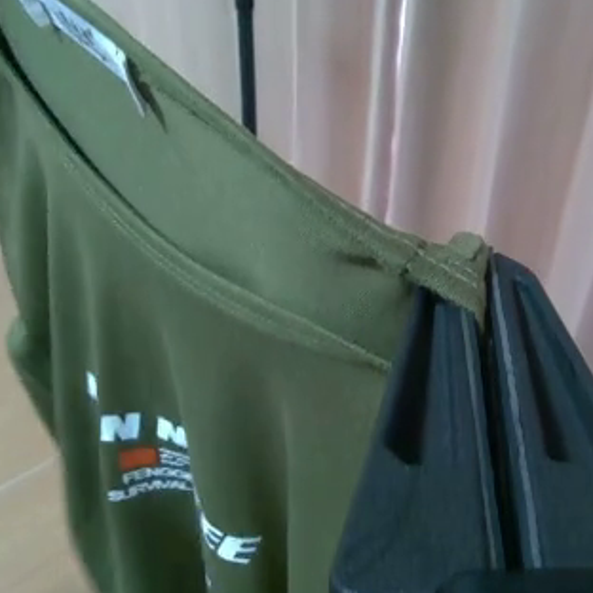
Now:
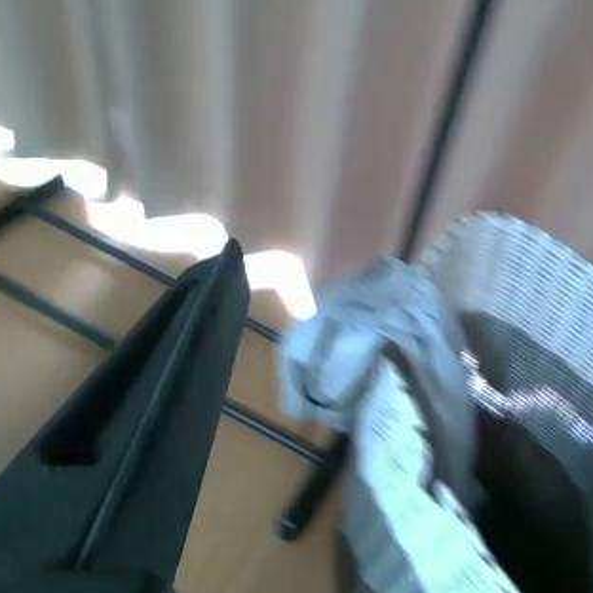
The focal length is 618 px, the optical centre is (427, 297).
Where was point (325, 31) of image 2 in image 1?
[573, 251]
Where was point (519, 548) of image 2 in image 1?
out of view
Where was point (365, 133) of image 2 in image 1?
out of view
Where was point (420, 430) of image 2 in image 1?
out of view
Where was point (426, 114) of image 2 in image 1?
out of view
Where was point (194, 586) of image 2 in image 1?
out of view
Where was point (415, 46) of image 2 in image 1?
out of view
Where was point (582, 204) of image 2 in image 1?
out of view
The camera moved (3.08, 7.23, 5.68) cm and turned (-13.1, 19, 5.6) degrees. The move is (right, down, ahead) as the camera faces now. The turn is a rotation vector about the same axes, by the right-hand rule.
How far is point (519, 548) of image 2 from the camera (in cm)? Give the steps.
Same point in image 1: out of view, so can't triangulate
Estimated depth ≈ 89.3 cm
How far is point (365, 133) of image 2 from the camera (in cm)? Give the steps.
Same point in image 1: out of view, so can't triangulate
Estimated depth ≈ 85.1 cm
